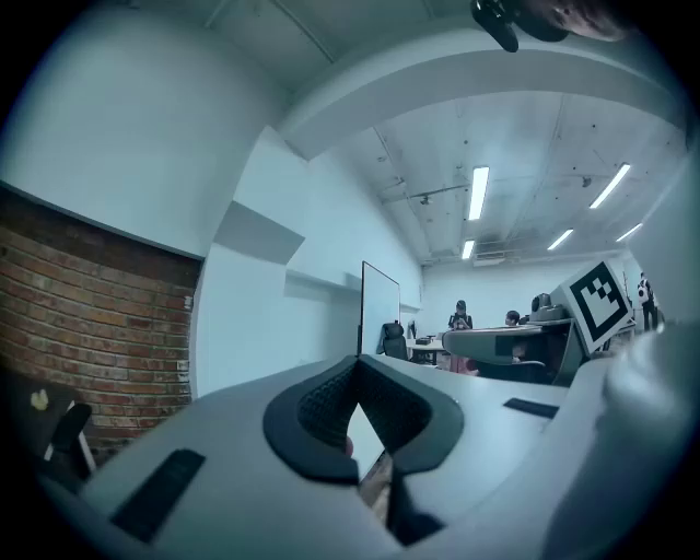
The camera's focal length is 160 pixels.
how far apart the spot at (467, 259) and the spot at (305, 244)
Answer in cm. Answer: That's roughly 592.4 centimeters.
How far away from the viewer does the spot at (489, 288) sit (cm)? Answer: Its depth is about 452.9 centimeters.
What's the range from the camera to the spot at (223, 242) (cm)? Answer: Roughly 61.4 centimeters from the viewpoint.
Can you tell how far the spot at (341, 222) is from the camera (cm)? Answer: Looks like 152.9 centimeters.
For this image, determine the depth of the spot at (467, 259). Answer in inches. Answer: It's about 201.0 inches away.
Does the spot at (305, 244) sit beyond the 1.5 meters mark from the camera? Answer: nope
